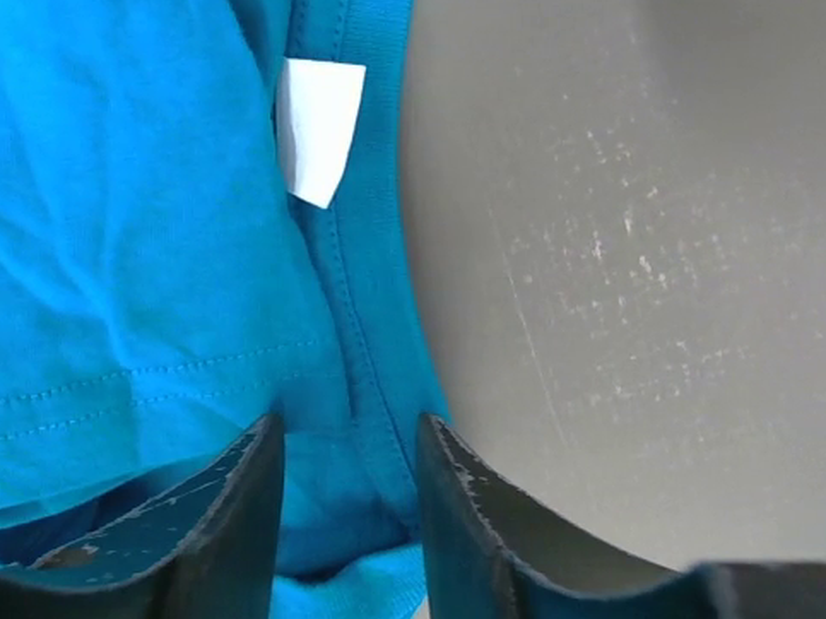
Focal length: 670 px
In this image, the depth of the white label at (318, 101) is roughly 13 cm.
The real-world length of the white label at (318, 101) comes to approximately 3 cm.
